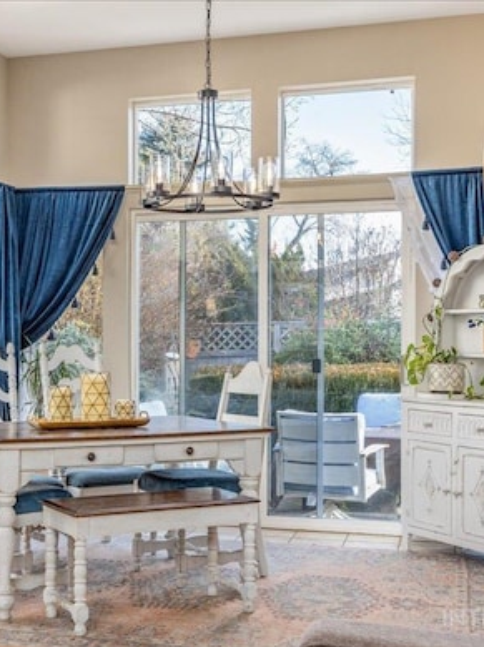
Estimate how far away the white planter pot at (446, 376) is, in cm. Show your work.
Edges: (425, 378), (466, 378)
Physical span ≈ 23.5 cm
Span in pixels = 466 - 425 = 41 px
Focal length ≈ 960 px
Depth = focal length * physical span / span in pixels = 960 * 23.5 / 41 = 550.2 cm
